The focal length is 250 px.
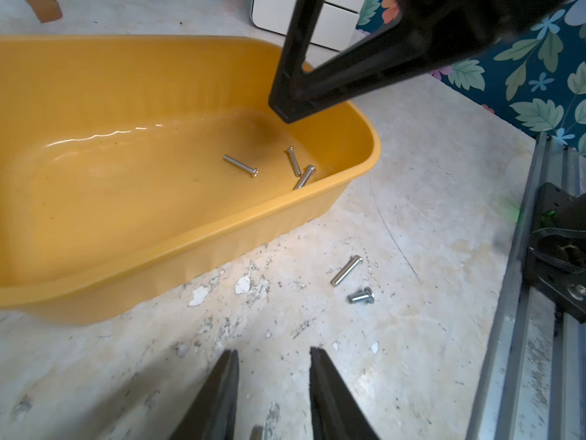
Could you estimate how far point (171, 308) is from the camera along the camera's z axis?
141 mm

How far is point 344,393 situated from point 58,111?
0.749 feet

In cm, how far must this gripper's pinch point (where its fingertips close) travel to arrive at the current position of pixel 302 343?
6.3

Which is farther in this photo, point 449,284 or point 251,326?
point 449,284

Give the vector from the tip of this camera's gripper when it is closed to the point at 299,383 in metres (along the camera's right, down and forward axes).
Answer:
(0.009, 0.037, 0.045)

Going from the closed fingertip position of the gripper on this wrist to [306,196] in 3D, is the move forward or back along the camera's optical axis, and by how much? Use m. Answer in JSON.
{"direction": "forward", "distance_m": 0.034}

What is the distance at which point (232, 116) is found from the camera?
0.246 metres

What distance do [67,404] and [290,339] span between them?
11.3 centimetres

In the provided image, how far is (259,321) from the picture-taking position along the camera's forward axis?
0.153 m

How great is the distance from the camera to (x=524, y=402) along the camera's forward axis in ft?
0.579

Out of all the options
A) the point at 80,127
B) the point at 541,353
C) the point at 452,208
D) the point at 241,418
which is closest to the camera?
the point at 241,418

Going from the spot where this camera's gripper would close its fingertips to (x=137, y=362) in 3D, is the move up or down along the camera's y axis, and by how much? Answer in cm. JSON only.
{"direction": "down", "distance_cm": 1.9}

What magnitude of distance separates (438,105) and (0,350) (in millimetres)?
564

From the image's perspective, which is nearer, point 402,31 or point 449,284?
point 402,31

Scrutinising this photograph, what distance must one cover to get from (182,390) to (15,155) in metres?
0.179

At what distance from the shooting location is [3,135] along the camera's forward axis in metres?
0.142

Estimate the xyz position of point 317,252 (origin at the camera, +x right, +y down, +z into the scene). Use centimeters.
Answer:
(1.9, 2.4, 19.5)

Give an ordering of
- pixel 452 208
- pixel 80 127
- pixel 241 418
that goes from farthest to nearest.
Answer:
pixel 452 208
pixel 80 127
pixel 241 418

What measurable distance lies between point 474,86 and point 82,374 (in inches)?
26.65

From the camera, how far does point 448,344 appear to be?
0.607 feet

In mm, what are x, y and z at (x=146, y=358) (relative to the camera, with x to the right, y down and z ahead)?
(-78, 69, 125)

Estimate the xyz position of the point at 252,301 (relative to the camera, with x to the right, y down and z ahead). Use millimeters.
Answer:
(-27, 50, 159)

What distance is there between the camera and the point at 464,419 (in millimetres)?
159

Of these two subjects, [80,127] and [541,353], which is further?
[541,353]

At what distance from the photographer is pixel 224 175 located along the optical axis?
8.01 inches

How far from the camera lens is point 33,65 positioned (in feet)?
0.446

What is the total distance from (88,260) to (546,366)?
330 millimetres
